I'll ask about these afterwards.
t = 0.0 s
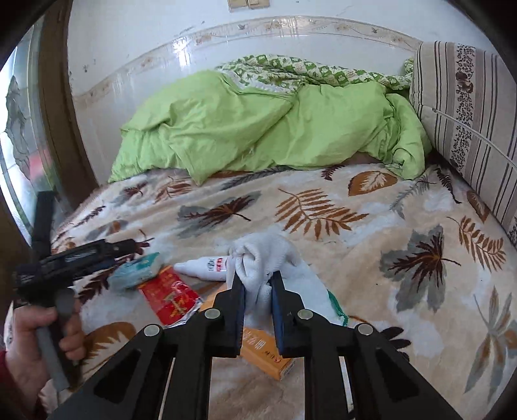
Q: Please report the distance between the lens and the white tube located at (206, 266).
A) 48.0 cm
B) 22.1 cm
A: B) 22.1 cm
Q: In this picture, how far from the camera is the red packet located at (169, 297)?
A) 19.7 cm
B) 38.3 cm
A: A) 19.7 cm
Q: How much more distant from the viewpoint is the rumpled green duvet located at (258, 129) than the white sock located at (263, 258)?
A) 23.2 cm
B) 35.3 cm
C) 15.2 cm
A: B) 35.3 cm
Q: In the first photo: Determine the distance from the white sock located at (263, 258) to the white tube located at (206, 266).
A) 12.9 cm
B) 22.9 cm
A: A) 12.9 cm
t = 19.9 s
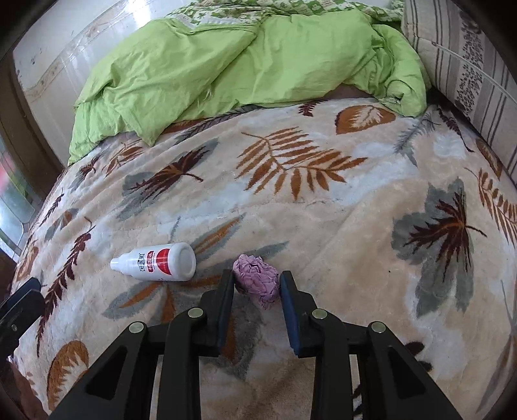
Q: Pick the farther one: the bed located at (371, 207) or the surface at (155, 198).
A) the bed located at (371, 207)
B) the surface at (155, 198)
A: B) the surface at (155, 198)
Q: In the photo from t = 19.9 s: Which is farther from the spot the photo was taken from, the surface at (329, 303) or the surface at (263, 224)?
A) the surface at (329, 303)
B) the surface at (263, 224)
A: B) the surface at (263, 224)
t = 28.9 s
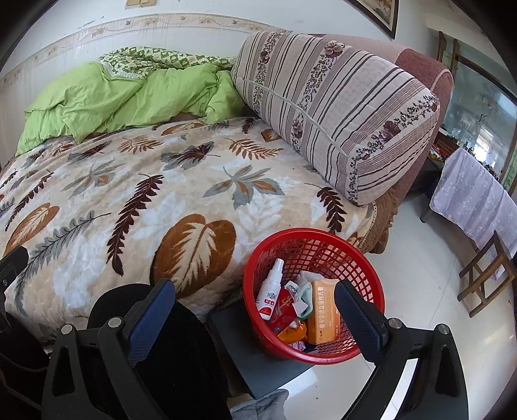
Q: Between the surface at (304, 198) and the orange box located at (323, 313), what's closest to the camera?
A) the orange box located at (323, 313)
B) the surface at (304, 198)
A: A) the orange box located at (323, 313)
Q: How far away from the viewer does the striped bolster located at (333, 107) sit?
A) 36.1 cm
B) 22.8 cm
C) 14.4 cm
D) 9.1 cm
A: A) 36.1 cm
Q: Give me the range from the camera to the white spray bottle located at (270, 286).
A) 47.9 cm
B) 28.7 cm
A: B) 28.7 cm
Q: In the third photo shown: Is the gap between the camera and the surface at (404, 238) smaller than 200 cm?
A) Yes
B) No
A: A) Yes
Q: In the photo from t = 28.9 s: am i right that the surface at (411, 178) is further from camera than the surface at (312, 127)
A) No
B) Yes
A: B) Yes
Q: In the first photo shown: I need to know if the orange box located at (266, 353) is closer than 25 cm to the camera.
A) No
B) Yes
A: B) Yes
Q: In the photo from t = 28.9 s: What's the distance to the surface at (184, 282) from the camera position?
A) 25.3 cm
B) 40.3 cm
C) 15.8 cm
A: A) 25.3 cm
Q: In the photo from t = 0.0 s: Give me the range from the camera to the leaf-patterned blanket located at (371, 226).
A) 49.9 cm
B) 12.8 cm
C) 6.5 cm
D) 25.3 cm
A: D) 25.3 cm
